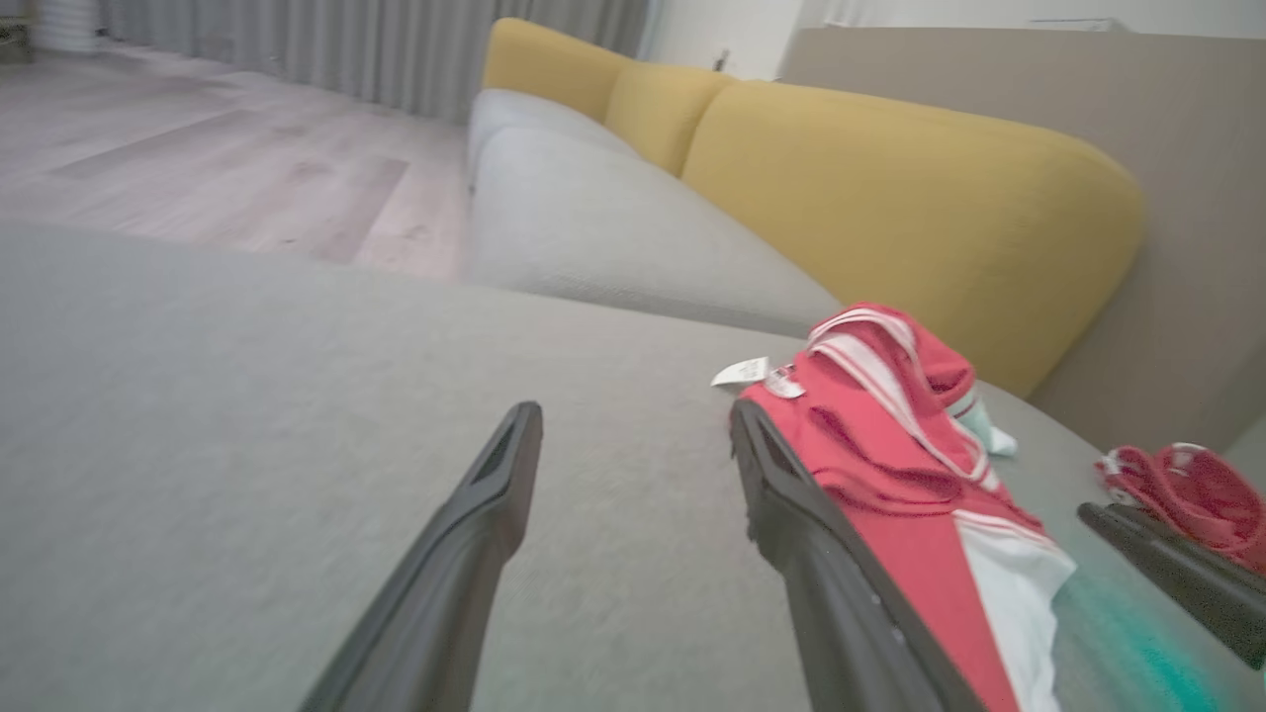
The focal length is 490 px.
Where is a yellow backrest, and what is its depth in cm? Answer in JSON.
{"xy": [955, 216], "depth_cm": 68.5}
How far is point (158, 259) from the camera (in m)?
0.266
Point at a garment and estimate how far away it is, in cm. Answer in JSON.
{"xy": [863, 392], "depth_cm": 33.7}
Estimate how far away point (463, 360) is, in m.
0.261
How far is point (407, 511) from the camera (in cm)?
17.2
